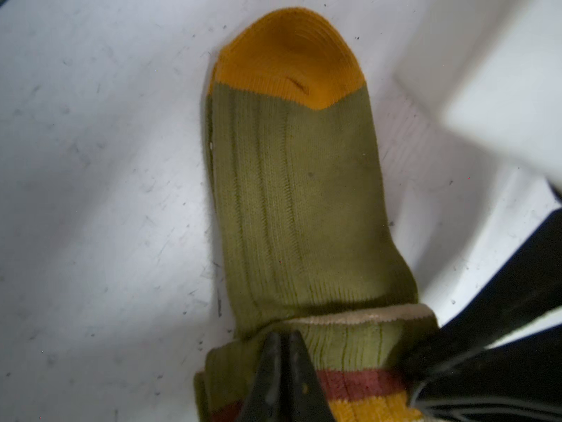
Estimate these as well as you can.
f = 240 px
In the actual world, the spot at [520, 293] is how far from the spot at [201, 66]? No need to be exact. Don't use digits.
fifteen centimetres

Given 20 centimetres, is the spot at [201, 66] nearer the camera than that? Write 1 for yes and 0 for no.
1

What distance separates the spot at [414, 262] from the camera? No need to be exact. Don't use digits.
thirteen centimetres

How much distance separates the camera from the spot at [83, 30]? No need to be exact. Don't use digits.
ten centimetres

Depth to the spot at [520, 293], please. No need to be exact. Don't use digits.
seven centimetres

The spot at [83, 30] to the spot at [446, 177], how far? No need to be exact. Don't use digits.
nineteen centimetres

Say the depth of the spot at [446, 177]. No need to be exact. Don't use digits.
thirteen centimetres

